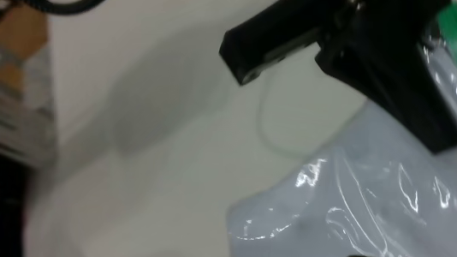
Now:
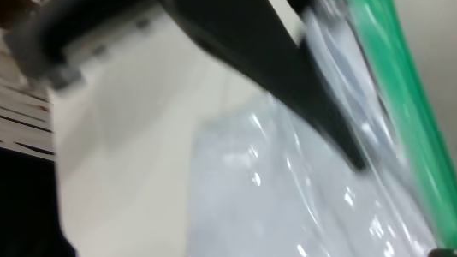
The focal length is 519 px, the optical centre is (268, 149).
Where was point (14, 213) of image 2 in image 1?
out of view
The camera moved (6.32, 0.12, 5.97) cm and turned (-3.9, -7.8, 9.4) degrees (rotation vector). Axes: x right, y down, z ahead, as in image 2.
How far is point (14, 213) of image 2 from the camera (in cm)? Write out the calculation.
Match in image 1: out of view, so can't triangulate
Depth by eye ≈ 89.6 cm
